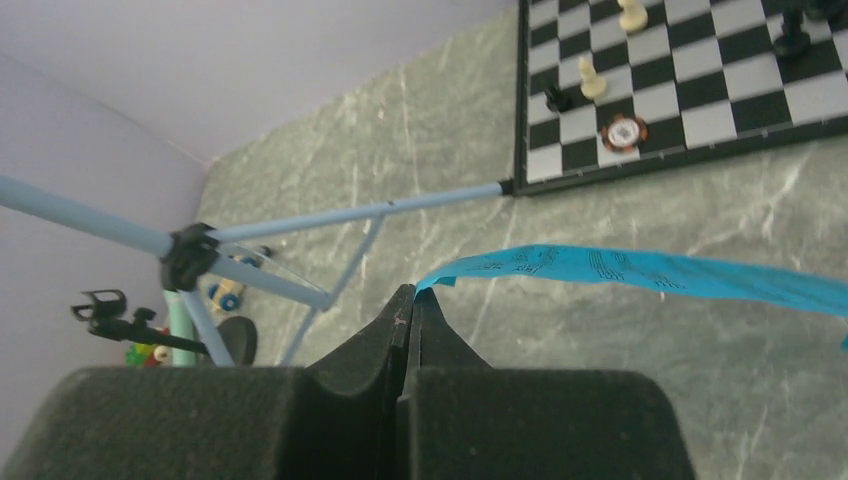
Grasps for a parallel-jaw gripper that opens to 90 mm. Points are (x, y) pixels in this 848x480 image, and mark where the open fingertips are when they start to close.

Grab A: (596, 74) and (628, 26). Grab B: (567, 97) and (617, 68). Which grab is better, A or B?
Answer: B

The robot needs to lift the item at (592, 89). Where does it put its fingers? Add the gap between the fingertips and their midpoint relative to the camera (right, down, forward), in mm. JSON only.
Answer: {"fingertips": [[571, 75], [614, 90]], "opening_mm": 54, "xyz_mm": [161, -156, 433]}

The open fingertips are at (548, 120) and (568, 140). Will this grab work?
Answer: No

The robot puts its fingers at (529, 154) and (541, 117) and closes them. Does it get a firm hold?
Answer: No

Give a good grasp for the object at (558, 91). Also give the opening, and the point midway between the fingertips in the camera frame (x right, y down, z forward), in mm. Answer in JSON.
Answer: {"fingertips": [[542, 90], [575, 113]], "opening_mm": 55, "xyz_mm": [132, -143, 453]}

